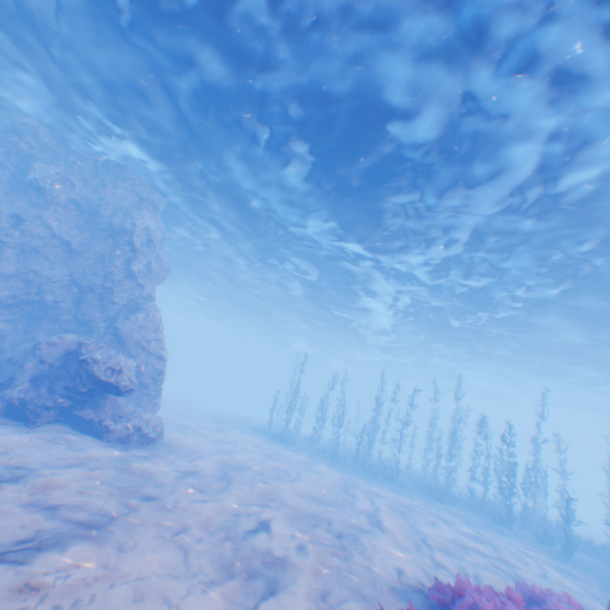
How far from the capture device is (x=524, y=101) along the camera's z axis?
8688 mm

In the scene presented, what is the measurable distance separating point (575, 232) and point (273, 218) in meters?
14.3

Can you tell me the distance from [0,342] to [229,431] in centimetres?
1370

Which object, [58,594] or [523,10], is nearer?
[58,594]

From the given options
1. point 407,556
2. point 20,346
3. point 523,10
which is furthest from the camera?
point 20,346

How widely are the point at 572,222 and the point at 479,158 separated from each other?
16.8ft

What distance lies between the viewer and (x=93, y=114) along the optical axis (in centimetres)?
1409

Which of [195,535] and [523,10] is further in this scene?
[523,10]

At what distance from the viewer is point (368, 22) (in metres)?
7.99

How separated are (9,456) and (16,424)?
3197 millimetres

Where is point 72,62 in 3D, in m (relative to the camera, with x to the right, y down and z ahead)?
(-8.92, -9.33, 11.73)

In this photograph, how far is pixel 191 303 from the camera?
46.6 metres

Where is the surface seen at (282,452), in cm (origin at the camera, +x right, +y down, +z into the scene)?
(-144, 949, 1966)

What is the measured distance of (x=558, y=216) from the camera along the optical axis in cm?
1213

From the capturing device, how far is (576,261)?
14.2 meters

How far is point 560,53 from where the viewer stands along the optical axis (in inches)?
296

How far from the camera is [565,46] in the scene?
289 inches

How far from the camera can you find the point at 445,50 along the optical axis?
8.10m

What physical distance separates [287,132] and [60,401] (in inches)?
497

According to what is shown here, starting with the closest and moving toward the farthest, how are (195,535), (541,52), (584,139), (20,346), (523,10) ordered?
1. (195,535)
2. (523,10)
3. (541,52)
4. (584,139)
5. (20,346)

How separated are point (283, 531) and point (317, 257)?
1614 cm

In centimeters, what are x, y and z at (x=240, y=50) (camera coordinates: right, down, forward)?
(-202, -798, 958)

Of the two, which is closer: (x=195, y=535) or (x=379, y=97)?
(x=195, y=535)
